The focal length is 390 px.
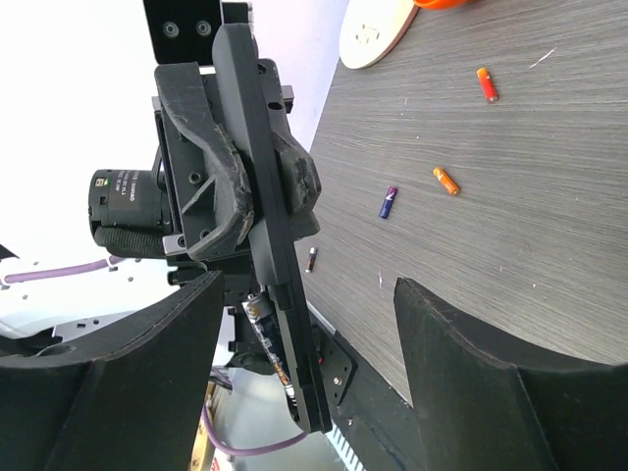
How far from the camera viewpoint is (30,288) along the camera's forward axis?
32.8cm

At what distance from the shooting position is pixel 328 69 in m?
0.75

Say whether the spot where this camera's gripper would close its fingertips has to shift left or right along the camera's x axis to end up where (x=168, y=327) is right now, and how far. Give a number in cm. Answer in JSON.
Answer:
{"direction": "left", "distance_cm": 3.3}

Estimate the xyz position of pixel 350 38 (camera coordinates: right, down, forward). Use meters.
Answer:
(0.062, -0.344, 0.669)

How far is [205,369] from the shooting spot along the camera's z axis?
124 mm

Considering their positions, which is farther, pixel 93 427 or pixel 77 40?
pixel 77 40

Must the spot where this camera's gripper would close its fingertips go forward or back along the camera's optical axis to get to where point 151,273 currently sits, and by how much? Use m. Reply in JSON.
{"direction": "forward", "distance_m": 0.175}

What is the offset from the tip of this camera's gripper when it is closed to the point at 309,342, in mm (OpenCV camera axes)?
(1, 19, -17)

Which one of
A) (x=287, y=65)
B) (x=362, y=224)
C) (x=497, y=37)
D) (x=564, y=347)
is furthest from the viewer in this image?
(x=287, y=65)

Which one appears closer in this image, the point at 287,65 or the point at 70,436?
the point at 70,436

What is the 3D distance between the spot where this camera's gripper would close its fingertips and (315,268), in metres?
0.49

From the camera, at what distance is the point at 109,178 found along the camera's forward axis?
262 millimetres

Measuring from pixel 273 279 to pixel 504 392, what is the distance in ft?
0.28

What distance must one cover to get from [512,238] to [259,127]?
0.977ft

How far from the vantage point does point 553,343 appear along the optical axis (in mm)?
302

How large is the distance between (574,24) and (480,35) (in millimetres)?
107

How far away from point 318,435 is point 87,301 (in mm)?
363

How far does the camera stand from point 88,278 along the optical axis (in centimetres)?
32.9

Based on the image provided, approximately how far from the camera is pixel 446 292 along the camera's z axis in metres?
0.40

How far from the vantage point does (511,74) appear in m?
0.38

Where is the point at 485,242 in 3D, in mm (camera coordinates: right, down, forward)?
(165, 8, 373)

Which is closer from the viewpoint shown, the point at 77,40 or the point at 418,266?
the point at 418,266

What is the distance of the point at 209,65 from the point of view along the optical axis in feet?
0.75

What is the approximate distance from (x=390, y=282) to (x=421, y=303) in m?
0.37

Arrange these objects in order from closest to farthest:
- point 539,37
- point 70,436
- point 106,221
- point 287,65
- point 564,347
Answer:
point 70,436, point 106,221, point 564,347, point 539,37, point 287,65

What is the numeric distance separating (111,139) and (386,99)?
17.97 inches

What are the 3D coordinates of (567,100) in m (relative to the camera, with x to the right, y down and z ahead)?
(0.218, -0.116, 0.329)
